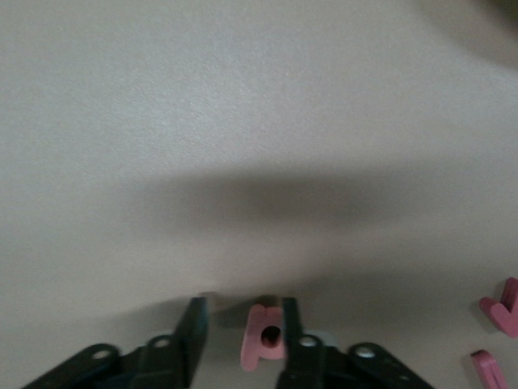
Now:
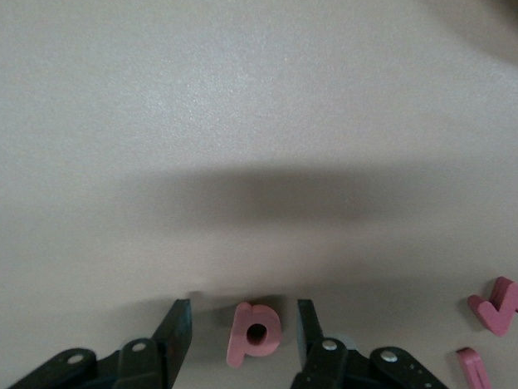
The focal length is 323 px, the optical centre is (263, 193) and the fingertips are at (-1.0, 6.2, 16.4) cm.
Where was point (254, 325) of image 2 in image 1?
[269, 327]
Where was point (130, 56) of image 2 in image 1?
[133, 78]
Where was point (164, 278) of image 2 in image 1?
[177, 279]
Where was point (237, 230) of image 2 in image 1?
[245, 233]
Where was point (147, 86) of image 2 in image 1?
[150, 107]
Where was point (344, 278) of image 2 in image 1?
[350, 278]
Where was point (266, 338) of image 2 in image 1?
[281, 340]
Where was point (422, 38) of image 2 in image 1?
[421, 47]
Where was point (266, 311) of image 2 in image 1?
[279, 313]
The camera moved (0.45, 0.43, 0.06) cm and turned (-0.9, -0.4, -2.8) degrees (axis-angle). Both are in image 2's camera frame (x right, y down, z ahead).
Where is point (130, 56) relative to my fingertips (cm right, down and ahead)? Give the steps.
In image 1: (133, 78)
Lens distortion: small
Without the rotation = (133, 78) rotated by (0.9, 0.4, 2.8) degrees = (141, 66)
Parallax in x = 141 - 130 = 11 px
Pixels from centre = 141 - 263 = -122 px
Depth = (focal length × move right - pixels from centre × move ahead) / parallax = (323 × 0.45 - (-122) × 0.06) / 11 = (145.35 - (-7.32)) / 11 = 152.67 / 11 = 13.9 cm
Right of the camera = (x - centre x) × depth / focal length = (130 - 263) × 13.9 / 323 = -5.7 cm
Down from the camera = (y - centre y) × depth / focal length = (56 - 193) × 13.9 / 323 = -5.9 cm
From the fingertips = (right, down, depth) - fingertips = (-5.7, -5.9, 13.9) - (-1.0, 6.2, 16.4) = (-4.7, -12.1, -2.5) cm
Between the fingers? no
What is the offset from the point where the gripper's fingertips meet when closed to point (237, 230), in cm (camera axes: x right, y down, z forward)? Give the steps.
In image 1: (245, 233)
Lens distortion: small
Without the rotation = (245, 233) rotated by (0.9, 0.4, 2.8) degrees = (245, 227)
Parallax in x = 245 - 237 = 8 px, too small to triangulate
Depth ≈ 15.9 cm
Right of the camera = (x - centre x) × depth / focal length = (237 - 263) × 15.9 / 323 = -1.3 cm
Down from the camera = (y - centre y) × depth / focal length = (230 - 193) × 15.9 / 323 = 1.8 cm
From the fingertips = (right, down, depth) - fingertips = (-1.3, 1.8, 15.9) - (-1.0, 6.2, 16.4) = (-0.3, -4.4, -0.5) cm
Between the fingers? no
